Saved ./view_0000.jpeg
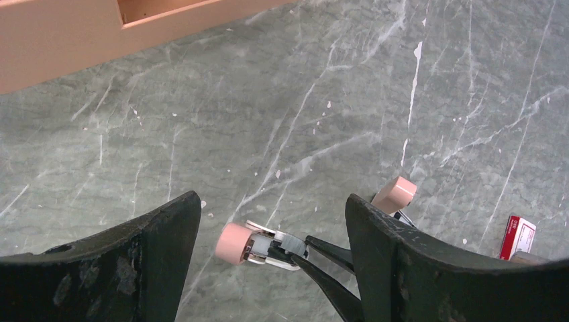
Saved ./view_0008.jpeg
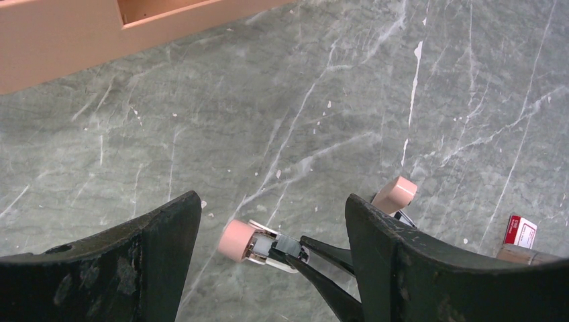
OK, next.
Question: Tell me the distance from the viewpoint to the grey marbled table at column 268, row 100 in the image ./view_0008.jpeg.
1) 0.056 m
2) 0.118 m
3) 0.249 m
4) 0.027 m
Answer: 3) 0.249 m

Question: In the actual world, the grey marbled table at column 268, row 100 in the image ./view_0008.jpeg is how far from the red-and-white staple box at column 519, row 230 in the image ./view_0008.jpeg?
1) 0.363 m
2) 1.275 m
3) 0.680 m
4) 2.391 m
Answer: 1) 0.363 m

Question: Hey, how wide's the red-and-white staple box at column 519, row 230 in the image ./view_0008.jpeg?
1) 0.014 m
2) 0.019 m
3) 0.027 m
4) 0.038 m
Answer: 4) 0.038 m

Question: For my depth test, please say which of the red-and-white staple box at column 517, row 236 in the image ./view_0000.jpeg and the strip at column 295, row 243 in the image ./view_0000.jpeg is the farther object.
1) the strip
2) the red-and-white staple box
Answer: 2) the red-and-white staple box

